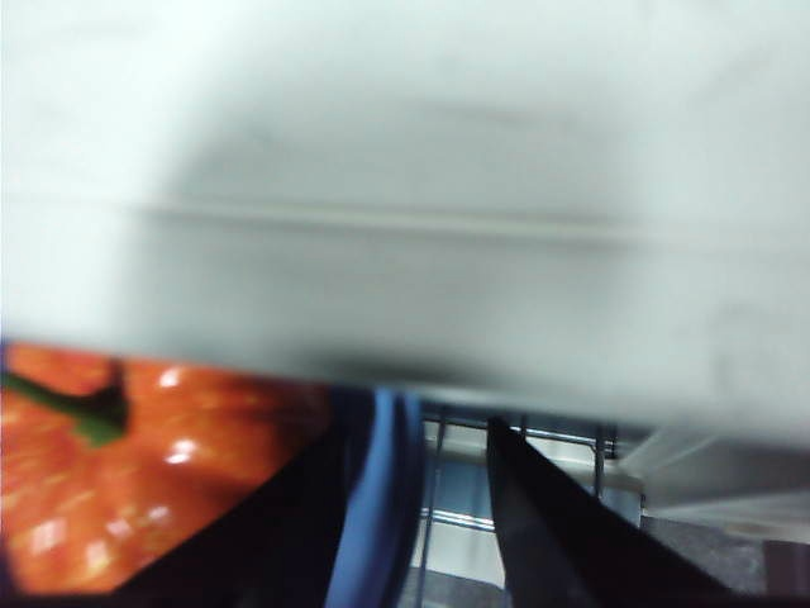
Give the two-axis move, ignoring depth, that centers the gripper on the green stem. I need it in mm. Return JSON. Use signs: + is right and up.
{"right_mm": -61, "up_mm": 13}
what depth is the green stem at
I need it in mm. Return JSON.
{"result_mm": 110}
